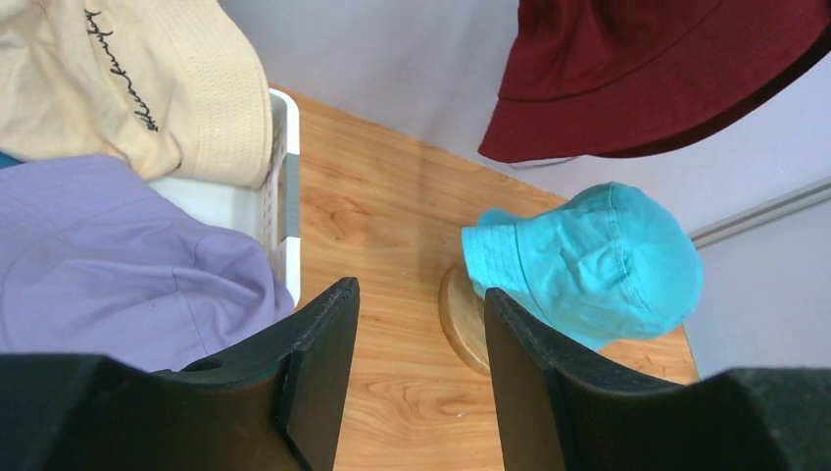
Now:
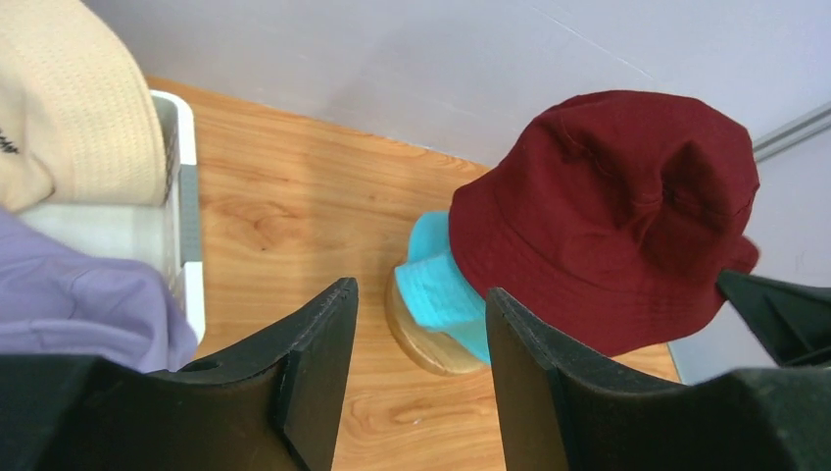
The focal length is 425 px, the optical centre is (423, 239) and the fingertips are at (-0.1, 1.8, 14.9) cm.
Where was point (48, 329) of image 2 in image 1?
[184, 276]
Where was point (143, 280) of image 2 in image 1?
[253, 246]
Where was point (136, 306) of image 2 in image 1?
[247, 268]
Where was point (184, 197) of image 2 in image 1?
[289, 181]
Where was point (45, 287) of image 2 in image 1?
[174, 244]
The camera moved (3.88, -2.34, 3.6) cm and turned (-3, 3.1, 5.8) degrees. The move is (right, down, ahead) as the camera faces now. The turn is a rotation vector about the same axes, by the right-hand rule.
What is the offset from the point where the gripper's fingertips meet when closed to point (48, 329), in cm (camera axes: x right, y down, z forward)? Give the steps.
Match in image 1: (184, 276)
Lens distortion: small
Without the rotation = (184, 276) rotated by (3, -3.1, -5.8) degrees = (158, 280)
Shift in x = 158 - 48 = 110 px
Pixels from centre = 158 - 423 = -265 px
Depth = (focal length * move right - pixels from centre * move ahead) / shift = (425 * 3.88 - (-265) * 3.6) / 110 = (1649 - (-954)) / 110 = 2603 / 110 = 23.7 cm
Right of the camera: about -21.3 cm
Down from the camera: about 5.0 cm
From the fingertips = (right, down, depth) - fingertips = (-21.3, 5.0, 23.7) - (-0.1, 1.8, 14.9) = (-21.2, 3.2, 8.8) cm
Between the fingers? no
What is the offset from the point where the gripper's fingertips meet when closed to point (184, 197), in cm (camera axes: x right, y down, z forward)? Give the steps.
Match in image 1: (289, 181)
Lens distortion: small
Without the rotation = (289, 181) rotated by (3, -3.1, -5.8) degrees = (256, 172)
Shift in x = 256 - 184 = 72 px
Pixels from centre = 256 - 423 = -167 px
Depth = (focal length * move right - pixels from centre * move ahead) / shift = (425 * 3.88 - (-167) * 3.6) / 72 = (1649 - (-601.2)) / 72 = 2250.2 / 72 = 31.3 cm
Right of the camera: about -17.8 cm
Down from the camera: about -3.1 cm
From the fingertips = (right, down, depth) - fingertips = (-17.8, -3.1, 31.3) - (-0.1, 1.8, 14.9) = (-17.7, -4.9, 16.4) cm
Between the fingers? no
